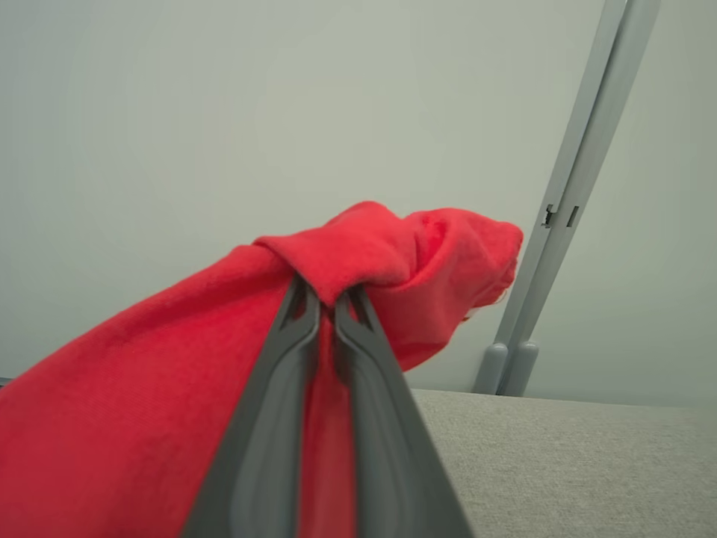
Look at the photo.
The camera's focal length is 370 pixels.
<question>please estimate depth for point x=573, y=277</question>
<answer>Approx. 22.8 in.</answer>
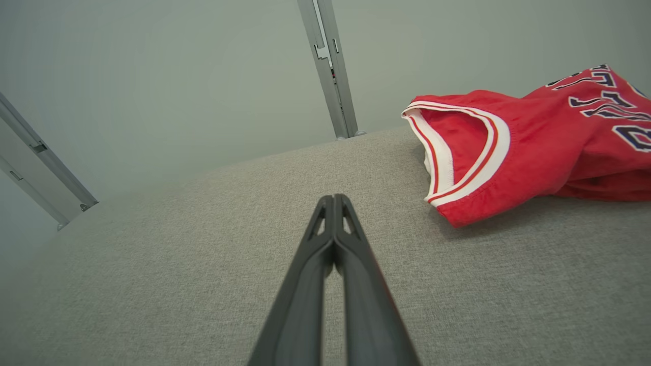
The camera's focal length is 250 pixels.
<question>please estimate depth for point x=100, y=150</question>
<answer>Approx. 29.3 in.</answer>
